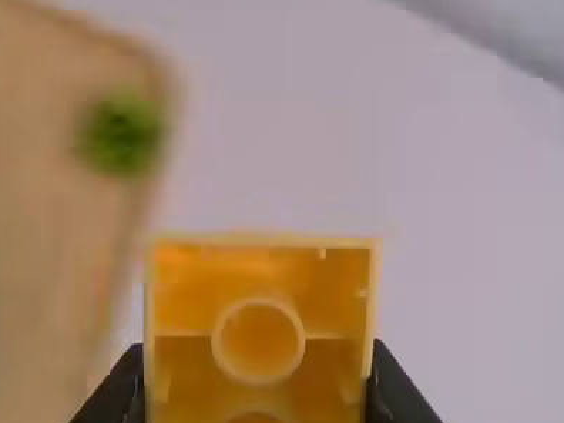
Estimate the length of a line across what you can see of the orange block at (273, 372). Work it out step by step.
Actual size: about 3.1 cm
Edge pixels: (144, 372), (369, 372)
Size in pixels = 369 - 144 = 225 px
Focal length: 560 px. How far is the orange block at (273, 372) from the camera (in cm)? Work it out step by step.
Distance from the camera = focal length * actual size / size in pixels = 560 * 3.1 / 225 = 7.7 cm
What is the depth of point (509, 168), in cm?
37.1
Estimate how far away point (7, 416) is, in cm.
22.3
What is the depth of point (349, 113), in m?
0.333
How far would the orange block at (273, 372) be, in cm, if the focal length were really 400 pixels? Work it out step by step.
Distance from the camera = focal length * actual size / size in pixels = 400 * 3.1 / 225 = 5.5 cm
